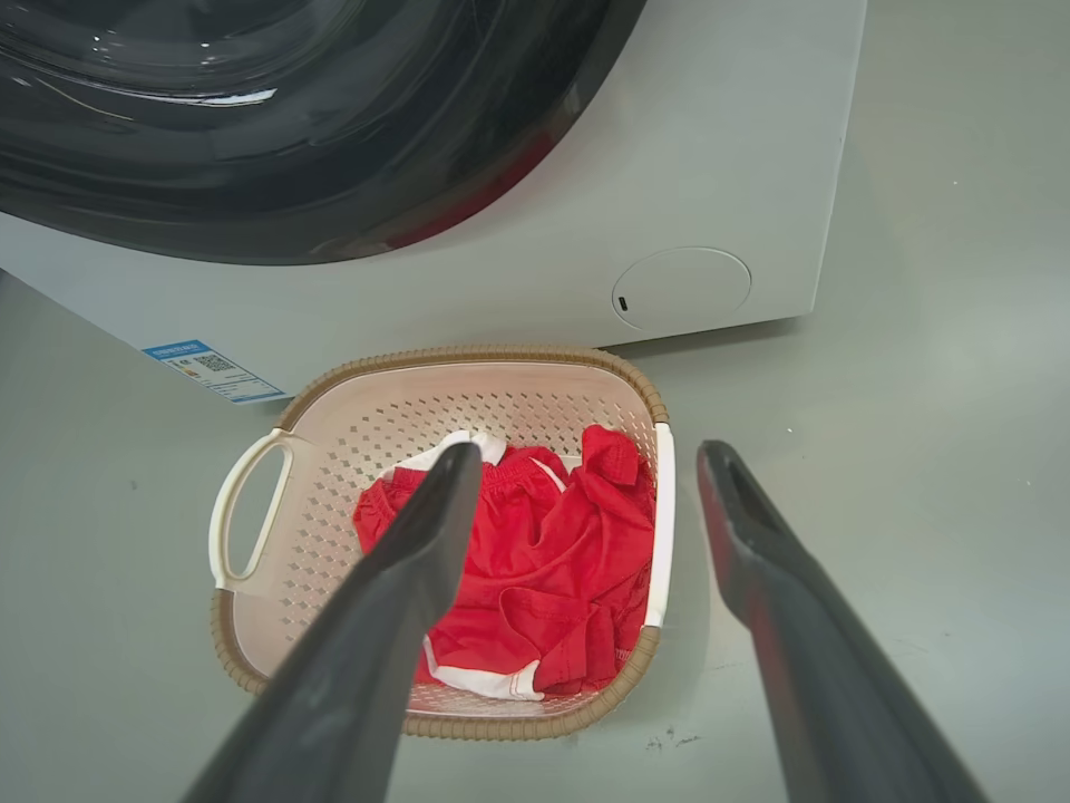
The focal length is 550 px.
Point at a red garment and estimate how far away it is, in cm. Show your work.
Position in the image: (550, 606)
Edge pixels: (523, 668), (601, 427)
Apparent size = √((601 - 523)² + (668 - 427)²) = 253 px
Actual size ≈ 17.2 cm
Depth = focal length · actual size / apparent size = 550 · 17.2 / 253 = 37.4 cm
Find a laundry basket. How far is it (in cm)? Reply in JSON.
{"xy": [525, 394], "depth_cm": 39.7}
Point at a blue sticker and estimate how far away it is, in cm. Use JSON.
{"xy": [188, 355], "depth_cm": 49.9}
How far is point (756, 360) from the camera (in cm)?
48.1
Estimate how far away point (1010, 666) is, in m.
0.343
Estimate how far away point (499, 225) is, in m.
0.357
